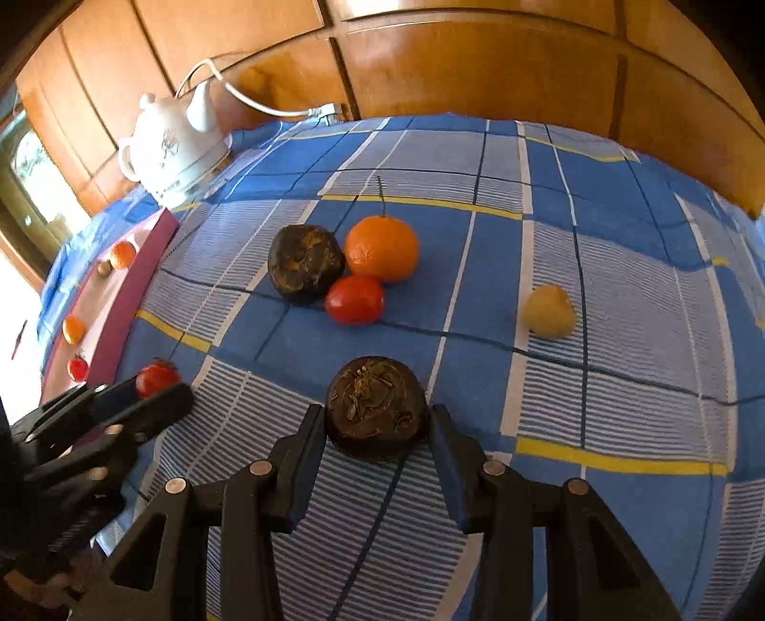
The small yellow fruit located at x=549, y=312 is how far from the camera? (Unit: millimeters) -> Around 122 mm.
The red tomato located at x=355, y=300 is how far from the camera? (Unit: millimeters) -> Around 146 mm.
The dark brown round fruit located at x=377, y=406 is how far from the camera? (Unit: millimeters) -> Around 110 mm.
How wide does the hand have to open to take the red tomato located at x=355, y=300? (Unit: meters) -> Around 0.031 m.
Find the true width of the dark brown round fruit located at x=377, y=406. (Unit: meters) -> Around 0.041 m.
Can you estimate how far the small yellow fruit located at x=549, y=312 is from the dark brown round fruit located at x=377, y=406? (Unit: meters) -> Around 0.091 m.
